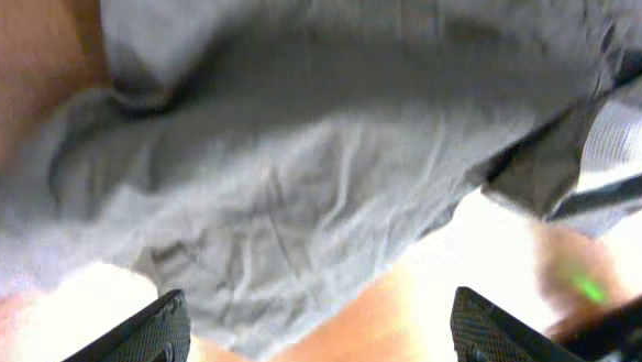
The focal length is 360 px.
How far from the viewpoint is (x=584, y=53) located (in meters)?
0.230

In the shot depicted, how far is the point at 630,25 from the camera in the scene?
22.9cm

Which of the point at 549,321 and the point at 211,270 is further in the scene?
the point at 549,321

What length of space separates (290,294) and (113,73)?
0.561ft

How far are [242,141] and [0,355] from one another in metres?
0.219

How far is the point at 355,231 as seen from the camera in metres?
0.232

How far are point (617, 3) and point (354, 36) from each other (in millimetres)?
174

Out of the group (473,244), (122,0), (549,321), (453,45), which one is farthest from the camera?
(549,321)

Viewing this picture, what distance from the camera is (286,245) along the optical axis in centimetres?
22.3

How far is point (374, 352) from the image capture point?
0.314 meters

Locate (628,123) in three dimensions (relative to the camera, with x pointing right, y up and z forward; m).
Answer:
(0.169, 0.031, 0.193)

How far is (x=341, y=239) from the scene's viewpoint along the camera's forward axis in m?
0.231

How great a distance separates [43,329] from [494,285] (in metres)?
0.342

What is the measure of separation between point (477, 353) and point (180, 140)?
14.8 centimetres

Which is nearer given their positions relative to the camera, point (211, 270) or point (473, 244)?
point (211, 270)

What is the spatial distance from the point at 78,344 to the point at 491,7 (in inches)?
13.29

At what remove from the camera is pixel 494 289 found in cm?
31.6

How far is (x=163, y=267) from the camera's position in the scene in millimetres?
222

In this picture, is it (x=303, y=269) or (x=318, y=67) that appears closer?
(x=318, y=67)

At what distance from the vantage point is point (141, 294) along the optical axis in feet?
0.761

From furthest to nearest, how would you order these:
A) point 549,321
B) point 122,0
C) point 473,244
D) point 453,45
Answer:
point 549,321 → point 473,244 → point 453,45 → point 122,0

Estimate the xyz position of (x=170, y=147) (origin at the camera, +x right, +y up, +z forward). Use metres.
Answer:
(-0.071, 0.016, 0.169)

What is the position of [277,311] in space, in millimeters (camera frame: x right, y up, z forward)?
(-31, -93, 254)
